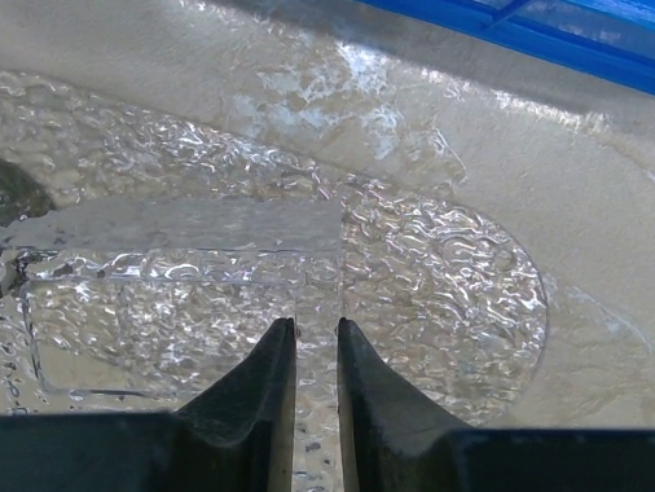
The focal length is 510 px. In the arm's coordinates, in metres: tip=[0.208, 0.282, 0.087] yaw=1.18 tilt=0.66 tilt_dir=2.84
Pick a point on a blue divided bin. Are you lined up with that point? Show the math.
Blue divided bin: at (636, 18)
Where the gripper would land if it went straight down: (331, 273)
Error right in the image ≈ 0.074 m
Error up in the image ≈ 0.080 m
Image right, in the arm's axes = (cos(yaw), sin(yaw)) = (cos(1.18), sin(1.18)) = (0.381, 0.925)
Image up, in the arm's axes = (-sin(yaw), cos(yaw)) = (-0.925, 0.381)
Move = error right × image right + error up × image up = 0.074 × (0.381, 0.925) + 0.080 × (-0.925, 0.381) = (-0.046, 0.099) m
Target = tip + move = (0.208, 0.282) + (-0.046, 0.099) = (0.162, 0.381) m
Distance to move = √((-0.046)² + 0.099²) = 0.109 m
Lined up (within 0.02 m)? 0.109 ≥ 0.02, so no
